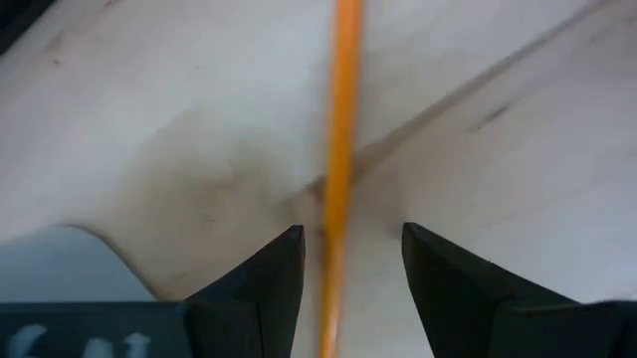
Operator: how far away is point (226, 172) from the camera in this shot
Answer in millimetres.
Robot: ~112 mm
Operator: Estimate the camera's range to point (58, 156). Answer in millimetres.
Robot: ~118 mm
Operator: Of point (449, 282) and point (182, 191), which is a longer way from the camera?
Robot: point (182, 191)
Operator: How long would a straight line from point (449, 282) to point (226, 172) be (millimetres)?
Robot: ~78 mm
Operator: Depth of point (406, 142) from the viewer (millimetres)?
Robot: ~103 mm
